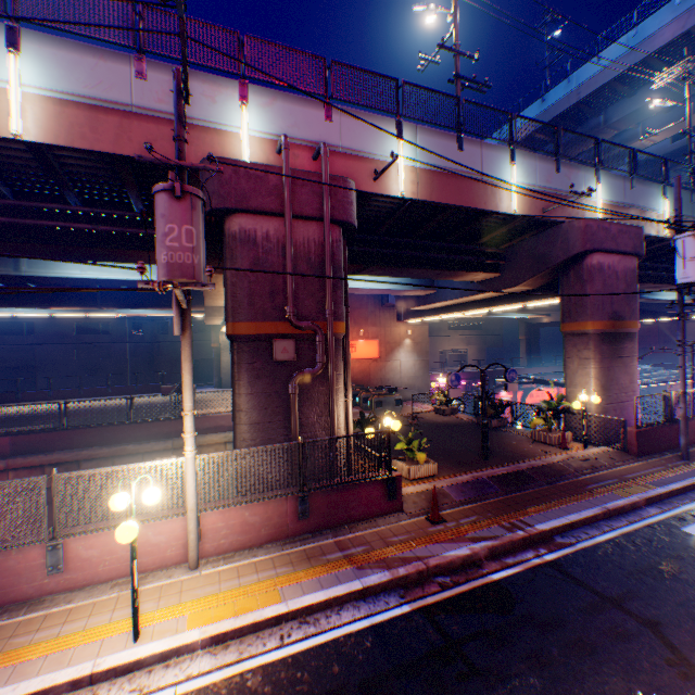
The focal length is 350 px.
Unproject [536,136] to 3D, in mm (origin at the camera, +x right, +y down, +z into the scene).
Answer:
(18677, -20818, 34250)

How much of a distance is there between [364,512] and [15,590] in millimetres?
6770

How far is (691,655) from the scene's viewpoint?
500 cm

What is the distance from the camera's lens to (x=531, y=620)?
571 centimetres

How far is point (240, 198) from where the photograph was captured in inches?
352

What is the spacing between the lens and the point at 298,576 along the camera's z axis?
21.9ft

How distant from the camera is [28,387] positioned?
1726 inches

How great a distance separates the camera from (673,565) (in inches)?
275

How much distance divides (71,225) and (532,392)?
4489 cm

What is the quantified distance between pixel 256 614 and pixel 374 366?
79.8 feet

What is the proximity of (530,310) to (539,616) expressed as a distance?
41059 millimetres

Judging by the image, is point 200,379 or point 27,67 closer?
point 27,67

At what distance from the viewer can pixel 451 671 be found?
486 cm

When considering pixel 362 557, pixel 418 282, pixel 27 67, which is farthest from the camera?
pixel 418 282

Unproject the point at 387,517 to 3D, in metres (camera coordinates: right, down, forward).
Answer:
(1.00, 4.28, 8.75)

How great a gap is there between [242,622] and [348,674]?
184 cm

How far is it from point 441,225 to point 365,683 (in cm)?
1484

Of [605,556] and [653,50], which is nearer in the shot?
[605,556]

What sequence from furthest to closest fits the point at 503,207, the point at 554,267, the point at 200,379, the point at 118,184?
the point at 200,379 → the point at 554,267 → the point at 503,207 → the point at 118,184

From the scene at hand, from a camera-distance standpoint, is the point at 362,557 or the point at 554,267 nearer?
the point at 362,557

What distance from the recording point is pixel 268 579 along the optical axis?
21.6 feet

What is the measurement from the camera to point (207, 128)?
9.43 meters

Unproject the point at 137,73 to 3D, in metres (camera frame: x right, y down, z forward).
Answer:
(-5.30, -6.91, 8.76)
